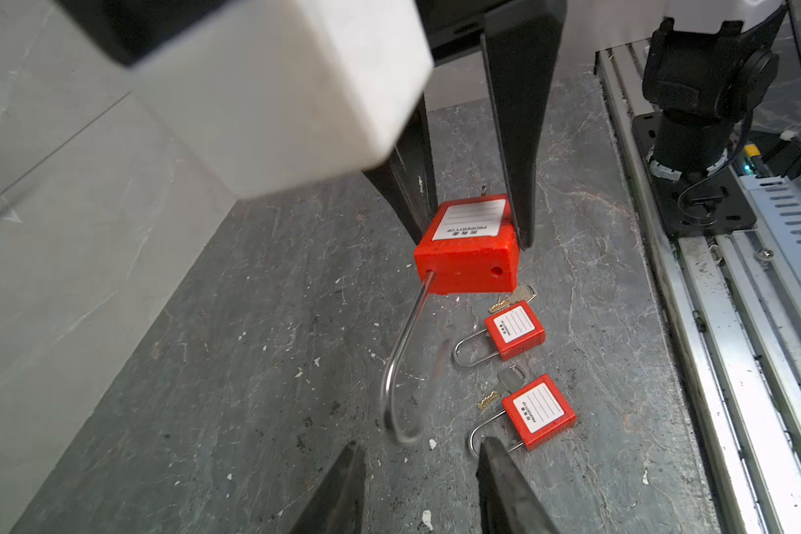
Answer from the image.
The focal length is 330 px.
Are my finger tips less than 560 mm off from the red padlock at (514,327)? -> Yes.
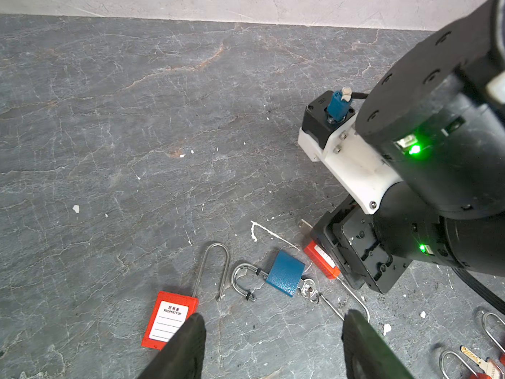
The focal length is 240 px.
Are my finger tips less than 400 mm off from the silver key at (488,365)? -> Yes.
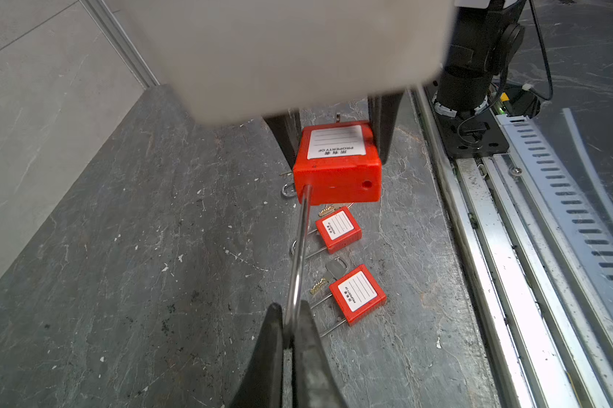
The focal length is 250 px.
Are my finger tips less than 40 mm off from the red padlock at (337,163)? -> No.
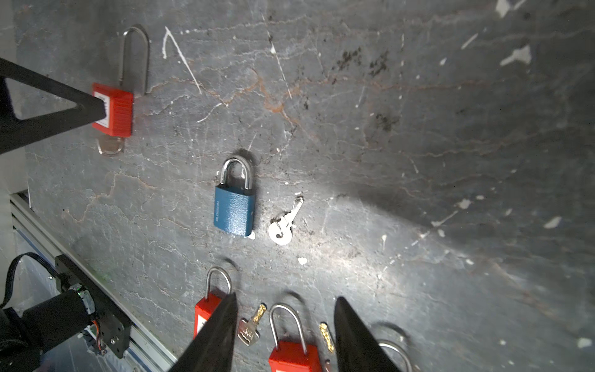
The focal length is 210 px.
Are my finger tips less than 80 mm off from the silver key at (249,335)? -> No.
